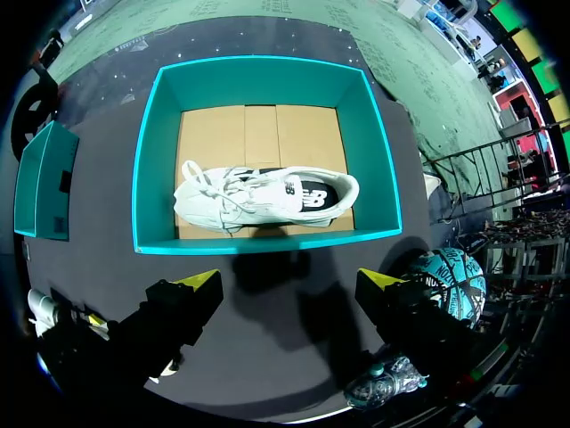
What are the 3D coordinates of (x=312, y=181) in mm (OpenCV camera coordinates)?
(36, -38, 293)

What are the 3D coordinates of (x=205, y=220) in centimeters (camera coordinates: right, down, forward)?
(-12.0, 2.2, 25.3)

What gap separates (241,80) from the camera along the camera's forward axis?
28.5cm

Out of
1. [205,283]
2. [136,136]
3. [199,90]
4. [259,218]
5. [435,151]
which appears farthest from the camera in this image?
[435,151]

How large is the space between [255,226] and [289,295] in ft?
0.49

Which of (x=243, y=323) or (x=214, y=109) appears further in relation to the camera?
(x=214, y=109)

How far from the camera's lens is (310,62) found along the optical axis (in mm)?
256

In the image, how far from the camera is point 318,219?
0.25 meters

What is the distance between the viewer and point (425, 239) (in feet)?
1.38

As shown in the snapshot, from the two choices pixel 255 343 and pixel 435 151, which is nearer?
pixel 255 343

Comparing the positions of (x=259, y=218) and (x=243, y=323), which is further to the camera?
(x=243, y=323)

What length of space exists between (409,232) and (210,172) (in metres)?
0.46

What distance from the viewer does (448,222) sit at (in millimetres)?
1429

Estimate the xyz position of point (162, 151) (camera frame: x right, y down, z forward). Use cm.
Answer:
(-21.5, -9.2, 25.9)

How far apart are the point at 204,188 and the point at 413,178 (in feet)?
1.64

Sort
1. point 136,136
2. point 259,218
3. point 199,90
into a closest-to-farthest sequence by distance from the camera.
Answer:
1. point 259,218
2. point 199,90
3. point 136,136

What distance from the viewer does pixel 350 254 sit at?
14.55 inches

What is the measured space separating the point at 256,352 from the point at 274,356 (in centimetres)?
4.0

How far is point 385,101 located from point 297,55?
1.35 meters

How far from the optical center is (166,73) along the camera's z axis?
213 millimetres

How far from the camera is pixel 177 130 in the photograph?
0.32 metres

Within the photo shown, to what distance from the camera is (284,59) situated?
24.5 cm

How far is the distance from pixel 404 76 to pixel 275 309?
263.3 cm
